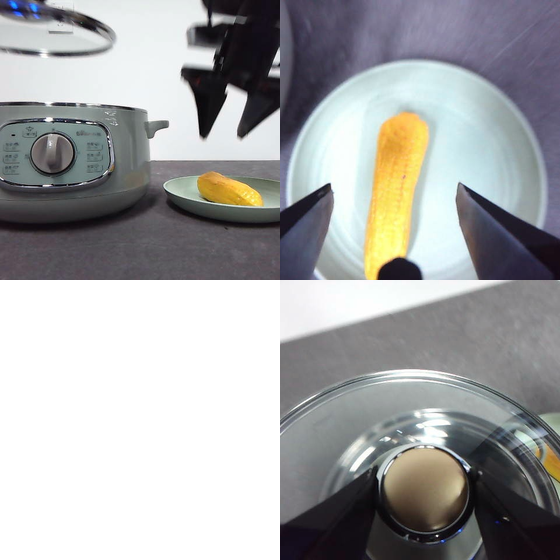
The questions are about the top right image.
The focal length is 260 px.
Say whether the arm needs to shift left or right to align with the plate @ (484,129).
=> right
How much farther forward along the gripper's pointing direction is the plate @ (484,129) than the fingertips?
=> 10.1 centimeters
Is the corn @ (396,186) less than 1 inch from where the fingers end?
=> no
